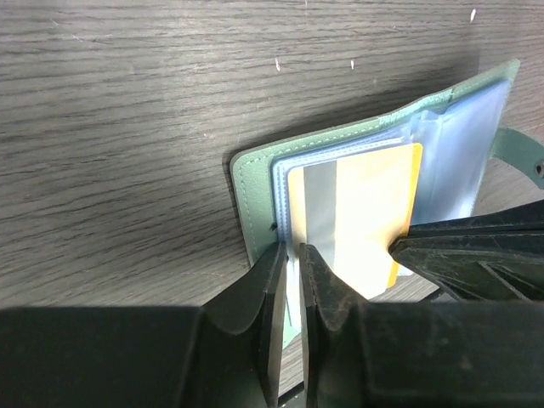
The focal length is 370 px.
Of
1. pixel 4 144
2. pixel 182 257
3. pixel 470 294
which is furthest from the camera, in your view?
pixel 470 294

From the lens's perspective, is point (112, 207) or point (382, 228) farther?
point (382, 228)

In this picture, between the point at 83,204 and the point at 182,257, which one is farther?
the point at 182,257

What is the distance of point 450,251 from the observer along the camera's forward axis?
5.89 inches

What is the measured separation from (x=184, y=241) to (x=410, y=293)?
0.18m

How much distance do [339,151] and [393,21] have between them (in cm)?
5.6

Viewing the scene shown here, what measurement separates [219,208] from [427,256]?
93 mm

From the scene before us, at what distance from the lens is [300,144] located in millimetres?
133

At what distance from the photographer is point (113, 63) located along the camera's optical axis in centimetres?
9.4

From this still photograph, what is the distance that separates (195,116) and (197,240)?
0.04 meters

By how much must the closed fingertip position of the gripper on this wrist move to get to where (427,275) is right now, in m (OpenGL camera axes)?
(0.065, -0.015, -0.017)

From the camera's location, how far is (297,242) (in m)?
0.15

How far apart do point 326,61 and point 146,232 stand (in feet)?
0.28

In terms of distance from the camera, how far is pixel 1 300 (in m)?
0.10

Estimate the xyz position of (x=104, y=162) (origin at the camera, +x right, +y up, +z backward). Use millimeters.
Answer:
(-45, 11, -102)

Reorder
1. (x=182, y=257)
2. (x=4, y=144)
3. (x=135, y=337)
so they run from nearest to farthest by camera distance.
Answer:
(x=135, y=337) → (x=4, y=144) → (x=182, y=257)

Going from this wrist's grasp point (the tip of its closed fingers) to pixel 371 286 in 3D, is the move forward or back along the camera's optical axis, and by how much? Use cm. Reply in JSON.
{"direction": "forward", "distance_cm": 3.5}

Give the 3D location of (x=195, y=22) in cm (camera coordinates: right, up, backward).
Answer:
(-2.1, 4.9, -10.0)

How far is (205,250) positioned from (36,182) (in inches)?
2.20

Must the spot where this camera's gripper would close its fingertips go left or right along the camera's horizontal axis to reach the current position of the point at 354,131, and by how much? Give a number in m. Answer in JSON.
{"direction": "right", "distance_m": 0.025}

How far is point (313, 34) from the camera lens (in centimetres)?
12.2

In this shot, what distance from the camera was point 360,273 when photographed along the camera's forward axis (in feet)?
0.58

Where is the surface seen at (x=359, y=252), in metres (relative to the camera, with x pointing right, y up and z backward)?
(0.041, -0.023, -0.168)

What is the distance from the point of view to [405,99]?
0.16 m

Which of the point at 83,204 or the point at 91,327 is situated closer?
the point at 91,327

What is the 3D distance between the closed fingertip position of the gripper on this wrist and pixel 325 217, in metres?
0.02

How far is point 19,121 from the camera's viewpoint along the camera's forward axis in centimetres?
8.8
